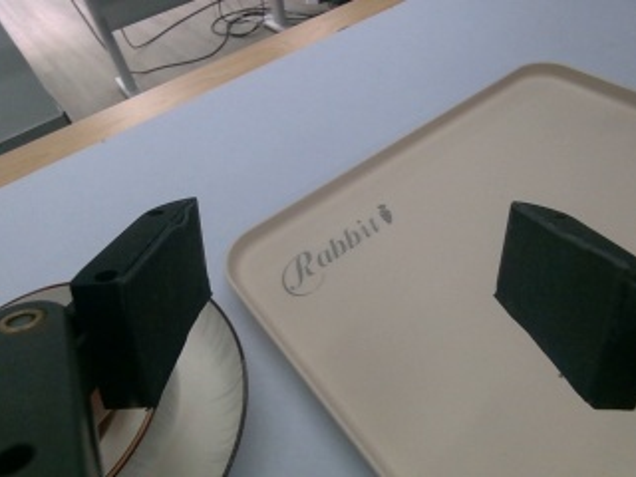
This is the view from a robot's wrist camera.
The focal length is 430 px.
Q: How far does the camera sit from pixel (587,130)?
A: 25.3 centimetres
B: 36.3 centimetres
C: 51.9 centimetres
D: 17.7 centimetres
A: B
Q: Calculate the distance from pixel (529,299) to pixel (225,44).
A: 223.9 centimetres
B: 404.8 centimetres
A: A
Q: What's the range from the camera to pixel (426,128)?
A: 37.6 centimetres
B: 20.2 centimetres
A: A
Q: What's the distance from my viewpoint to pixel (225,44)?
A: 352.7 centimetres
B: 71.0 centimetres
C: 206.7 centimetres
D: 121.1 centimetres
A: C
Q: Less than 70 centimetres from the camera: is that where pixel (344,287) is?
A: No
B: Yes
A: B
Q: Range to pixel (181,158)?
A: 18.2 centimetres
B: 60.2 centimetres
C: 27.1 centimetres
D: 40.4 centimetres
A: D
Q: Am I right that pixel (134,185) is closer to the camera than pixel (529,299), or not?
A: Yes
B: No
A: B
